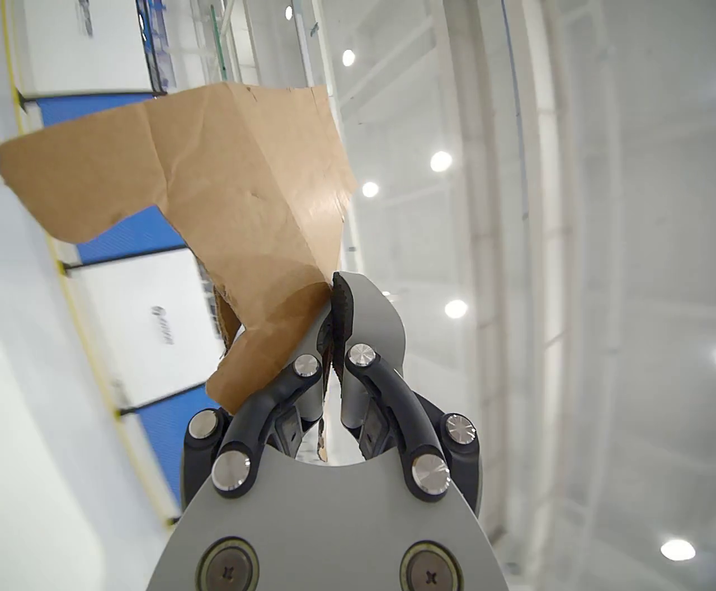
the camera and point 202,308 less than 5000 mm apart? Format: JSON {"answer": true}
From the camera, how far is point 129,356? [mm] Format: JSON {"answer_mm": 2364}
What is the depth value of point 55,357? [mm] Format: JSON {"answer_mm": 1716}
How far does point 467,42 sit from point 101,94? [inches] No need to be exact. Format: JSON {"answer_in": 129}
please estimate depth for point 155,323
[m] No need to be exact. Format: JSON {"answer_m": 2.42}
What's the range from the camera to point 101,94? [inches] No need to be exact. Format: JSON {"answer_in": 82}
